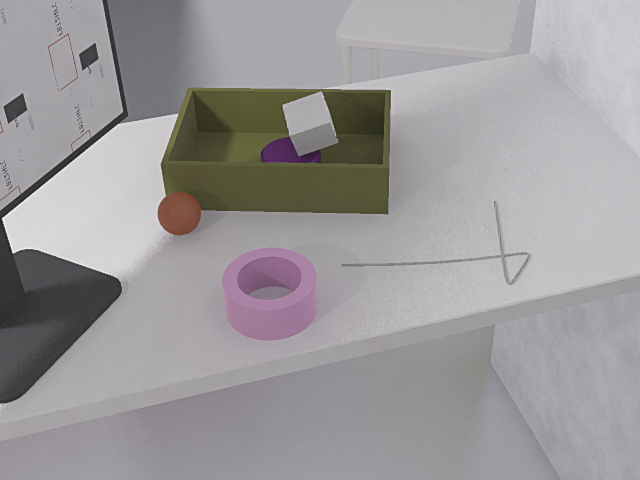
How far is the box at (309, 124) from where the picture was taken? Round it.
=> About 1.3 m.
I need to know which is nearer the camera, the surface at (323, 59) or the ball at (179, 213).
=> The ball at (179, 213).
Tell me the distance from the viewpoint to the surface at (327, 154). Round it.
=> About 1.4 m.
Can you tell me whether the surface at (173, 104) or the surface at (168, 231) is closer to the camera?
=> The surface at (168, 231).
How far is the surface at (368, 107) from where the picture was taken? Round it.
=> About 1.4 m.
Measure how far the box at (309, 124) and the surface at (327, 154) are from each other. Round it.
=> About 0.1 m.
How far does the surface at (121, 88) lie from the point of view of this shot? Round it.
=> About 1.2 m.
